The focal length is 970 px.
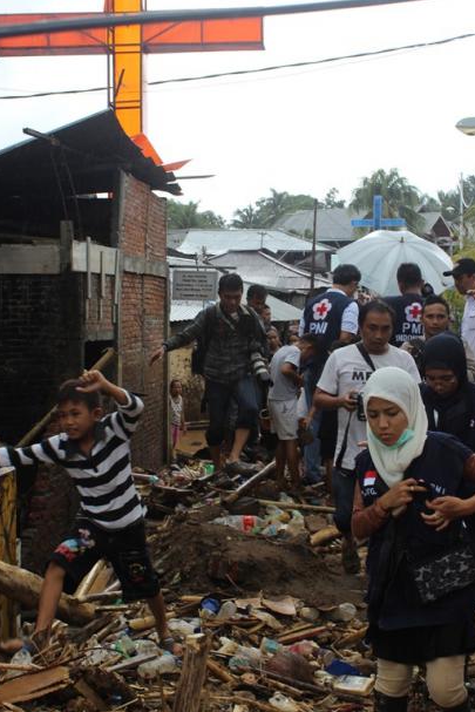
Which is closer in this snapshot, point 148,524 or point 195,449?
point 148,524

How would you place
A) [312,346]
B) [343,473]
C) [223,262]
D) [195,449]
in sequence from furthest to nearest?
1. [223,262]
2. [195,449]
3. [312,346]
4. [343,473]

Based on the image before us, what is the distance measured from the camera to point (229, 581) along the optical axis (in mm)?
7531

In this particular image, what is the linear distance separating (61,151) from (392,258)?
5.13m

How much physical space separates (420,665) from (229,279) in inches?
262

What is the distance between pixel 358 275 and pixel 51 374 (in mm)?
3867

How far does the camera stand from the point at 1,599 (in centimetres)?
607

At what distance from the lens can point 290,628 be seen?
6708 mm

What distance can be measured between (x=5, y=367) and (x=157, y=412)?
4962mm

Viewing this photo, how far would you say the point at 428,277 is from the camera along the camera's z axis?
14.0m

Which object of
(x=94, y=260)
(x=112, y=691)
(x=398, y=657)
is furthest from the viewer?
(x=94, y=260)

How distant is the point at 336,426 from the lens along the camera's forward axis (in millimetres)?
8660

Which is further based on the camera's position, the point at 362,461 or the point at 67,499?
the point at 67,499

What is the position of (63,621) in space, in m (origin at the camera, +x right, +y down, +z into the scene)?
(-1.09, 1.66, 6.17)

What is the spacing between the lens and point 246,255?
4272cm

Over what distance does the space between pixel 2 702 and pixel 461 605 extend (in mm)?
1970

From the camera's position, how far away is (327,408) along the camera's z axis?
672 cm

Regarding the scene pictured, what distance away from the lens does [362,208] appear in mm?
75299

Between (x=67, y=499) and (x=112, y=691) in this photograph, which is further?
(x=67, y=499)

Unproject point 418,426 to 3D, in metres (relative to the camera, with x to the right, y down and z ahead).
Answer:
(0.75, 0.29, 4.06)

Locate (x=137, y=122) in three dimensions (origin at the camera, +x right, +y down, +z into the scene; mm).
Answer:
(-2107, -4932, 20451)

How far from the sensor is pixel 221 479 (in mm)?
11163

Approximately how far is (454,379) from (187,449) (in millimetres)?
14722
